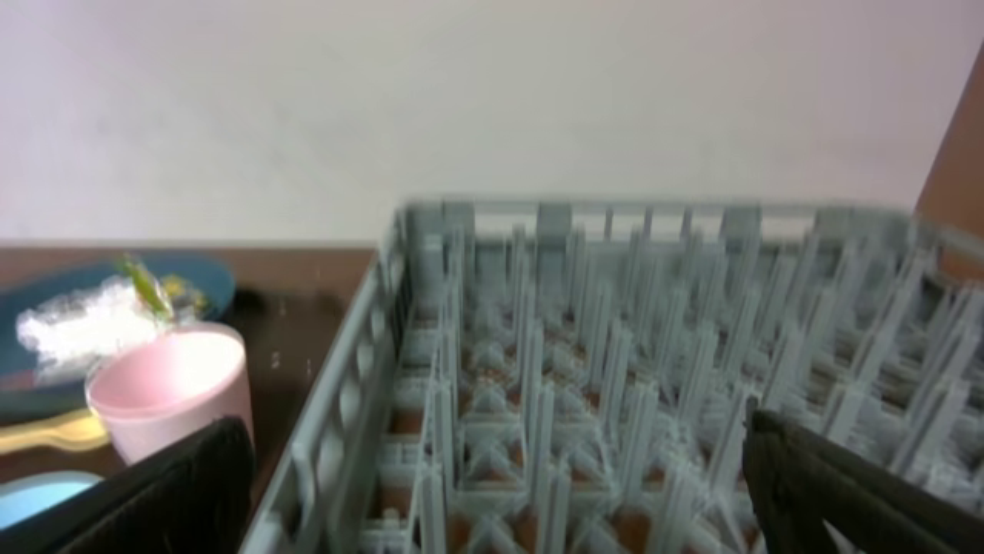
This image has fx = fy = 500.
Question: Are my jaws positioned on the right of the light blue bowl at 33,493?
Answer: Yes

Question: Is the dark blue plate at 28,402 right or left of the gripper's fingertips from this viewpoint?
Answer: Left

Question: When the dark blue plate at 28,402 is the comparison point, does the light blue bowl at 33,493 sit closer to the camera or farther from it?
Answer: Closer

